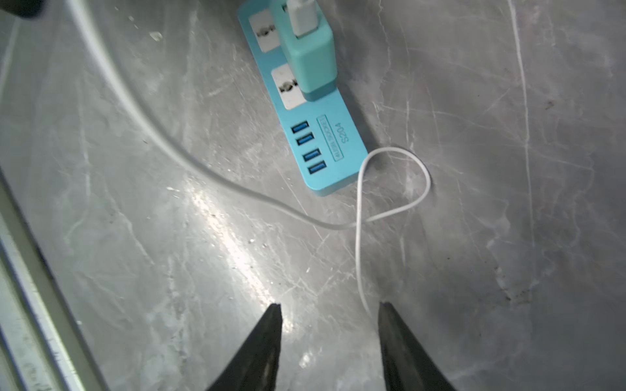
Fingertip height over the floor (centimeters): 8.3
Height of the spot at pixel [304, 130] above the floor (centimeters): 3.2
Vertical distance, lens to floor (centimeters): 18.4
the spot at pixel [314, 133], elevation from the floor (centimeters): 3.2
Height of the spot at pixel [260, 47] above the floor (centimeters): 3.4
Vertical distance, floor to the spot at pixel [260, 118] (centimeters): 0.0
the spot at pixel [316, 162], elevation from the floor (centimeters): 3.2
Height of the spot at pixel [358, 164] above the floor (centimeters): 3.1
